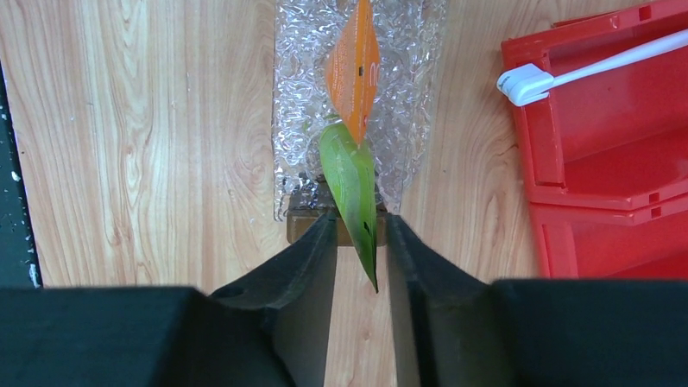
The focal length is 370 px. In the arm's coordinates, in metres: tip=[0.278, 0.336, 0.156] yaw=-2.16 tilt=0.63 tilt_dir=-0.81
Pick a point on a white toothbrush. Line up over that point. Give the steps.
White toothbrush: at (525, 84)
Spot straight below the gripper: (347, 222)
Offset right in the image ≈ 0.117 m
Offset up in the image ≈ 0.050 m
Image right, in the arm's axes = (cos(yaw), sin(yaw)) = (cos(-2.16), sin(-2.16)) = (-0.556, -0.831)
Image up, in the arm's axes = (-sin(yaw), cos(yaw)) = (0.831, -0.556)
Move = offset right × image right + offset up × image up = 0.117 × (-0.556, -0.831) + 0.050 × (0.831, -0.556) = (-0.024, -0.125) m
Target = tip + move = (0.278, 0.336) + (-0.024, -0.125) = (0.254, 0.211) m
Length of the move = √((-0.024)² + (-0.125)²) = 0.127 m
Lined up already (within 0.02 m)? 0.127 ≥ 0.02, so no
